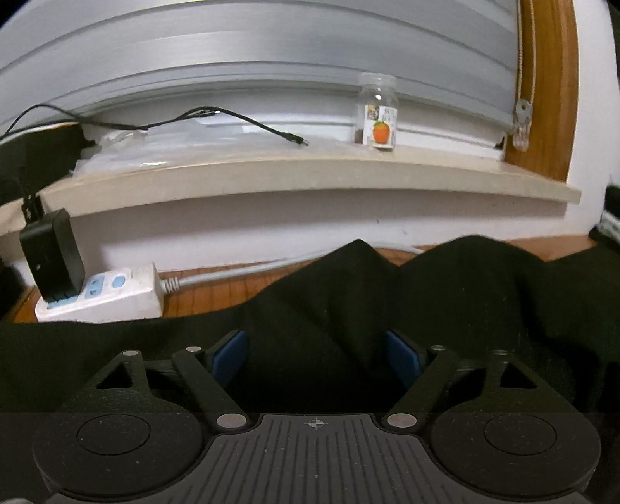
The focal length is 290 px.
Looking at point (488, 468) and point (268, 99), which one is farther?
point (268, 99)

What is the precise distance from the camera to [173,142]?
0.24 m

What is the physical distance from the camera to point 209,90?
259mm

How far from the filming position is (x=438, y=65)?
0.993 feet

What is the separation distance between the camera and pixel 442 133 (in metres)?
0.38

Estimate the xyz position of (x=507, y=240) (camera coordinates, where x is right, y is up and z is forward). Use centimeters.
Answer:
(31.0, 4.2, 39.8)

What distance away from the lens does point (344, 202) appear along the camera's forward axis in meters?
0.29

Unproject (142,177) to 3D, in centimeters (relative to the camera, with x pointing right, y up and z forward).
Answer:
(-13.4, 6.8, 18.6)

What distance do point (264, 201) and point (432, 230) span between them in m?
0.21

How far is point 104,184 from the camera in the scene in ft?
0.58

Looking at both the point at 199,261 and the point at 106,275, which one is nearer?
the point at 106,275

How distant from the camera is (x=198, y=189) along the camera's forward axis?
20.6 centimetres

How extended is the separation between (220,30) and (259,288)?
0.28 metres

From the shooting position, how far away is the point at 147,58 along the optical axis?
0.21 meters

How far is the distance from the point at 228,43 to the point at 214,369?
314 mm

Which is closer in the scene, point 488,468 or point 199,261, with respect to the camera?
point 488,468

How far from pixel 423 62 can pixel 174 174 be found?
13.27 inches

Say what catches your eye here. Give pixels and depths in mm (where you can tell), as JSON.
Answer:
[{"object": "small jar", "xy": [381, 113], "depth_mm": 270}, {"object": "pale window ledge", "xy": [310, 174]}, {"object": "power strip", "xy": [104, 297], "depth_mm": 184}]
